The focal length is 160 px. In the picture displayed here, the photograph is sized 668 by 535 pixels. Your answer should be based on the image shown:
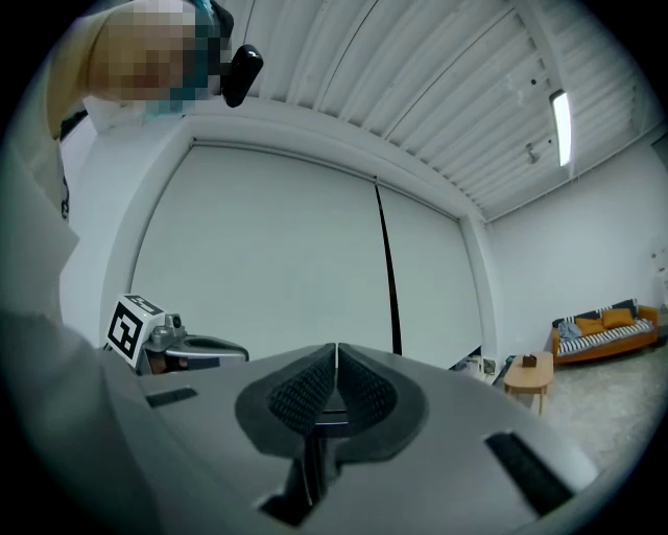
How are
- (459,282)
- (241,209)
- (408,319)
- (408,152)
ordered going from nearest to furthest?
(241,209) → (408,319) → (408,152) → (459,282)

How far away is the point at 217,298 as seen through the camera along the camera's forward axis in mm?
737

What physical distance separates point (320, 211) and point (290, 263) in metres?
0.483

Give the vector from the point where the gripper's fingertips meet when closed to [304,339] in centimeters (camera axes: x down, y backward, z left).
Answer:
(36.7, -76.6, 18.2)

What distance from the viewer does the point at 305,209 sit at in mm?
1115

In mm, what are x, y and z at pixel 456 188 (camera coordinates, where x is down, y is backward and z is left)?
(-1228, -1951, -1864)

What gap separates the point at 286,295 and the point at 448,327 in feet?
5.294

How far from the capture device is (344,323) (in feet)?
3.293

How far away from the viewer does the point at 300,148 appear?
1175 millimetres

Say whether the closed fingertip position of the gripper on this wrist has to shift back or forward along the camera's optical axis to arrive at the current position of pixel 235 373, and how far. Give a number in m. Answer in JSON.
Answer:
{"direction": "back", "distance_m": 0.051}

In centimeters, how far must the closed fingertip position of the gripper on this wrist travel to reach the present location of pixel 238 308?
86.8

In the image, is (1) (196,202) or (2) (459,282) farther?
(2) (459,282)

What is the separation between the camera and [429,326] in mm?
1272

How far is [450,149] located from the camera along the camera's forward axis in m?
1.370

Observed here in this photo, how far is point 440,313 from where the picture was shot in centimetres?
139.1

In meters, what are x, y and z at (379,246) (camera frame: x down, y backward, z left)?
(-0.184, -1.311, -0.365)

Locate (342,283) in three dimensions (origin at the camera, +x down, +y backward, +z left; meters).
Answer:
(0.110, -1.076, -0.044)

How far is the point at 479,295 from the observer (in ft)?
6.063

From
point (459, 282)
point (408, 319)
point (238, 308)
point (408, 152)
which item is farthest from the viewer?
point (459, 282)

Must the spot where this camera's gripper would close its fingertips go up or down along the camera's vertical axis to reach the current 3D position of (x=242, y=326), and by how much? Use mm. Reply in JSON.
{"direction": "down", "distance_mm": 266}

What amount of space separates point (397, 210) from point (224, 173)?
5.228 ft

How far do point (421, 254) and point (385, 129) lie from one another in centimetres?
133.8

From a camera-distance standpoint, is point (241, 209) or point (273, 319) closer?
point (273, 319)

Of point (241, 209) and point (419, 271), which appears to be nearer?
point (241, 209)

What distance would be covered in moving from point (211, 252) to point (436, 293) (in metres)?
1.907

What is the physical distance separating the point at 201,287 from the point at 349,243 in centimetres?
100.6

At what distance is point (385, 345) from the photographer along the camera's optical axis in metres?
1.083
